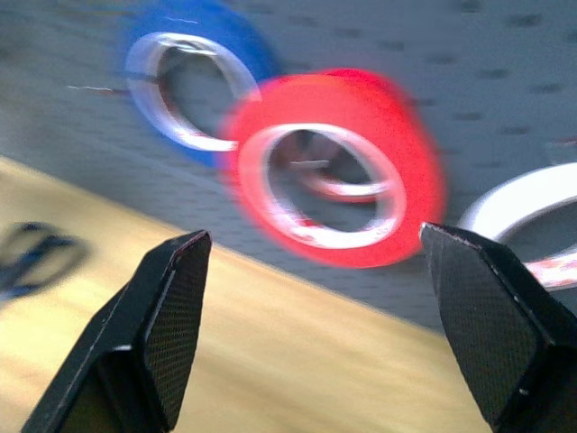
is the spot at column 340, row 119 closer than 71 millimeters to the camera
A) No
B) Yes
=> A) No
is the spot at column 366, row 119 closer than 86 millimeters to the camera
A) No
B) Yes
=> A) No
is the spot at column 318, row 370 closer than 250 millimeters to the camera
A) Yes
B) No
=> B) No
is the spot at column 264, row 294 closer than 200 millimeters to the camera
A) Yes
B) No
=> B) No
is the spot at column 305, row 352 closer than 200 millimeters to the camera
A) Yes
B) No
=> B) No
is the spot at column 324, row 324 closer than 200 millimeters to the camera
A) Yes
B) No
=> B) No
